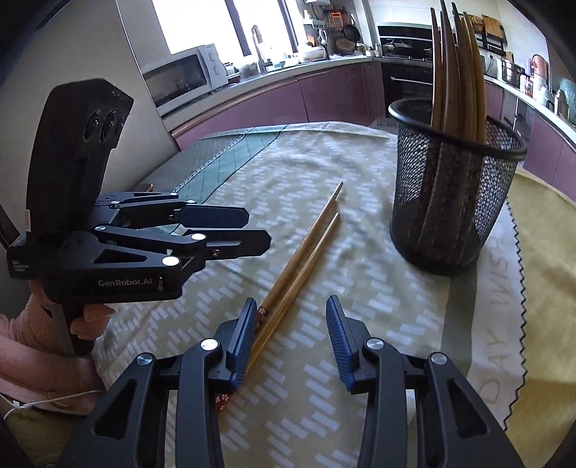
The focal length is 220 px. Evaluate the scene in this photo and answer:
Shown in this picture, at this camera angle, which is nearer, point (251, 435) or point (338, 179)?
point (251, 435)

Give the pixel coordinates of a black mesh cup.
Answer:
[453,201]

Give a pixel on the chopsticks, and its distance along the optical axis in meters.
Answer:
(305, 252), 0.169 meters

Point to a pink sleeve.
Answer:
[51,383]

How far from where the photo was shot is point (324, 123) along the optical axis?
314mm

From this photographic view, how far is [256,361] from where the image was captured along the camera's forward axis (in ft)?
0.40

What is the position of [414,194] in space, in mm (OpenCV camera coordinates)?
(72, -31, 109)

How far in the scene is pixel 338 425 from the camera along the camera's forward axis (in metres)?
0.09

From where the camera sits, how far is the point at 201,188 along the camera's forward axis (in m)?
0.28

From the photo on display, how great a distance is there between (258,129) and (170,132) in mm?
358

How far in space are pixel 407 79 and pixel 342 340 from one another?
239.8 centimetres

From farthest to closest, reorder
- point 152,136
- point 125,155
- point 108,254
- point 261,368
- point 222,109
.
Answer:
point 222,109, point 152,136, point 125,155, point 261,368, point 108,254

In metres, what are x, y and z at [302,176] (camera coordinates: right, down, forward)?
(0.015, -0.081, 0.240)

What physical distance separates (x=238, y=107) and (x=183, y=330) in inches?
31.90

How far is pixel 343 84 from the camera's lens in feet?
4.06

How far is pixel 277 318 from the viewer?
138 mm

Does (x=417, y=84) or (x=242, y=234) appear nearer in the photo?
(x=242, y=234)

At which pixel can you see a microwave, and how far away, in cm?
(183, 76), 61.4 cm

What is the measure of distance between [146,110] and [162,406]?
597 millimetres

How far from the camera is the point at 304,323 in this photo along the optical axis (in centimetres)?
13.3

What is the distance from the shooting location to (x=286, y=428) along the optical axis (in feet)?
0.30
